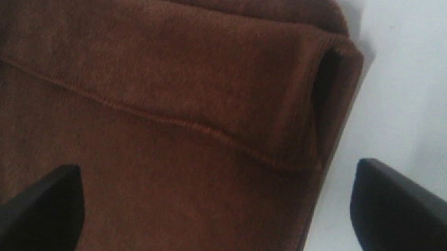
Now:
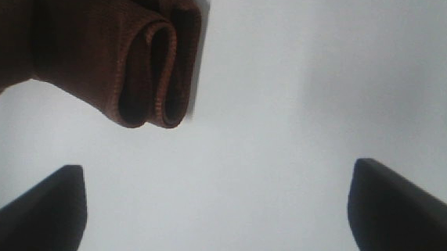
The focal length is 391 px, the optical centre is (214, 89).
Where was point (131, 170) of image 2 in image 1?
out of view
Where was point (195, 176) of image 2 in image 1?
out of view
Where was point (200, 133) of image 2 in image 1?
out of view
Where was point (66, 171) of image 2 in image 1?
on the gripper
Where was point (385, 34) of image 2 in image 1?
out of view
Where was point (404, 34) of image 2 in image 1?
out of view
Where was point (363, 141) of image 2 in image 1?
out of view
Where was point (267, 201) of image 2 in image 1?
out of view
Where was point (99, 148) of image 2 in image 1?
out of view
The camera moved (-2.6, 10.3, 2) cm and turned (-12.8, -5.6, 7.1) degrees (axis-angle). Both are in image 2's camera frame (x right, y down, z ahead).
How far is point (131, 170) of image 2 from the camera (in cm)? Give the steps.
In image 1: out of view, so can't triangulate
Depth by eye ≈ 27.3 cm
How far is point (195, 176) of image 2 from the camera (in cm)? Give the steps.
In image 1: out of view, so can't triangulate
Depth by eye ≈ 24.5 cm
